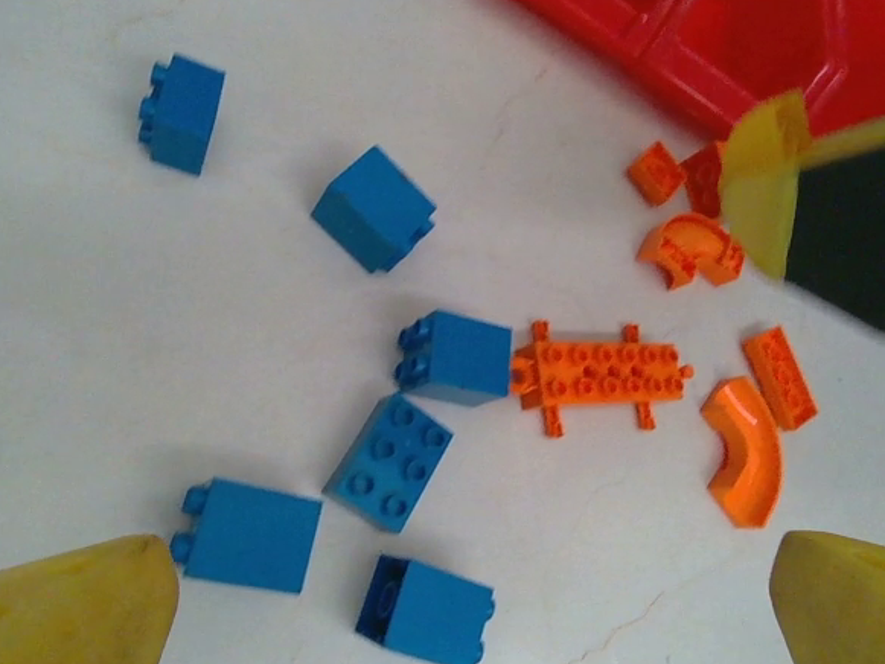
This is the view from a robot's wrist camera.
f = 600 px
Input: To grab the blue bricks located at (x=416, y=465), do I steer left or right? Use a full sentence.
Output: To line up with the blue bricks located at (x=416, y=465), the gripper must shift left.
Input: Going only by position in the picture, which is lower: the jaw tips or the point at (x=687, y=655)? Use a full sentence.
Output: In the picture, the point at (x=687, y=655) appears lower than the jaw tips.
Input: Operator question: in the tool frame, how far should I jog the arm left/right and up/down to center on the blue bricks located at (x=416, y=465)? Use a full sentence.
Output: To line the gripper up with the blue bricks located at (x=416, y=465) in its own frame, it should move 21 millimeters left and 78 millimeters down.
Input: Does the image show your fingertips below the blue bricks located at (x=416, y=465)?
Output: Yes.
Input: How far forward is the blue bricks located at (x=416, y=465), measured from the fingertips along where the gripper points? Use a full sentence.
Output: The remaining forward travel before the fingers are even with the blue bricks located at (x=416, y=465) is 128 millimeters.
